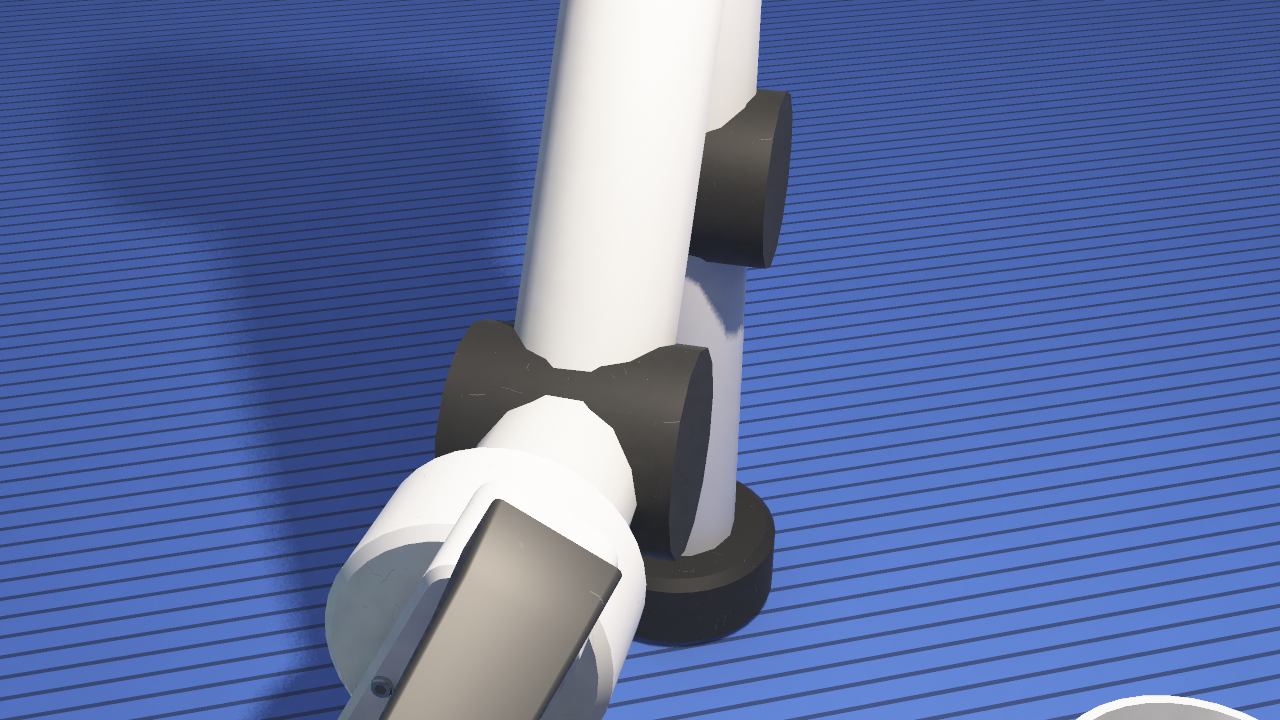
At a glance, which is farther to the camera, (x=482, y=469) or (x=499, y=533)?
(x=482, y=469)

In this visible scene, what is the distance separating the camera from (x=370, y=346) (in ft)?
2.70

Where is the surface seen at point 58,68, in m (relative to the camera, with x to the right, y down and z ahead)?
(-0.442, -0.222, 1.151)

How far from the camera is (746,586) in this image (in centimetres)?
62.5

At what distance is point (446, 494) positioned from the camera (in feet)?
1.19

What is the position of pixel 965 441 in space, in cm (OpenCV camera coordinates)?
(16.2, 4.1, 75.3)

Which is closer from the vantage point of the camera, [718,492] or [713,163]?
[713,163]

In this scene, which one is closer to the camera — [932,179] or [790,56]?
[932,179]

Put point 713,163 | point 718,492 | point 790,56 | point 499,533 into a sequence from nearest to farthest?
point 499,533 → point 713,163 → point 718,492 → point 790,56

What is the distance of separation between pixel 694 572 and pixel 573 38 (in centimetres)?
25.4

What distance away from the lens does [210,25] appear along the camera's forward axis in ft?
4.03

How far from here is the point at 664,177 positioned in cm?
44.1

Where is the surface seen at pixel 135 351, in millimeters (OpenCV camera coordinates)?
(-273, -5, 818)

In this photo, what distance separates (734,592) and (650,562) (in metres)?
0.04

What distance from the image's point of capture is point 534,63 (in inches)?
45.82

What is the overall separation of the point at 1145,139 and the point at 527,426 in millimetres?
762

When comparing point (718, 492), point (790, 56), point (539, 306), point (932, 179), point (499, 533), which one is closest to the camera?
point (499, 533)

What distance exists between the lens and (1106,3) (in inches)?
50.48

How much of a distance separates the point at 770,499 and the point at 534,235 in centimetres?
29.7

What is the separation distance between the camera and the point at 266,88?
112.0cm

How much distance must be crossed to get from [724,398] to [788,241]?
352 millimetres

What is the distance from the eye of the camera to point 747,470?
0.73m

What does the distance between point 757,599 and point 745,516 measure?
36mm
